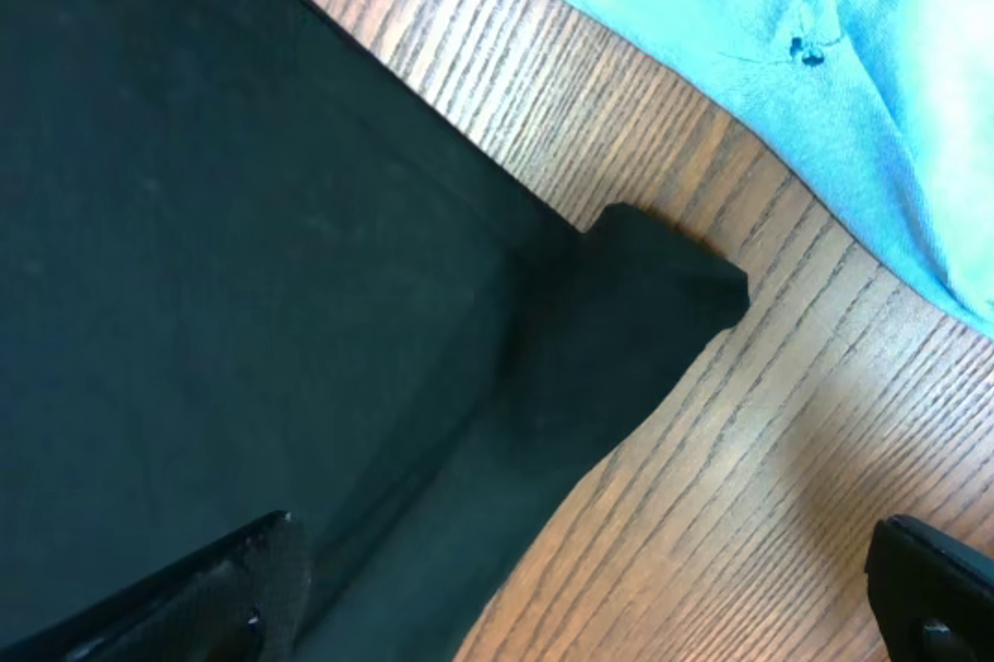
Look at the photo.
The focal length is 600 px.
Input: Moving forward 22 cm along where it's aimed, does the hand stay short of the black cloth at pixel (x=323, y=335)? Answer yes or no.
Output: no
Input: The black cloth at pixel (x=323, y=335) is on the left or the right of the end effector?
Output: left
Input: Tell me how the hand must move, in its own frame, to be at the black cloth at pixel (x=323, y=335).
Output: left: 9.7 cm, down: 2.3 cm and forward: 12.5 cm
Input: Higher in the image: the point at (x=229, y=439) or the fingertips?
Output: the point at (x=229, y=439)
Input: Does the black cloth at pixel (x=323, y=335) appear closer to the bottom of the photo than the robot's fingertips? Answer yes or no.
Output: no
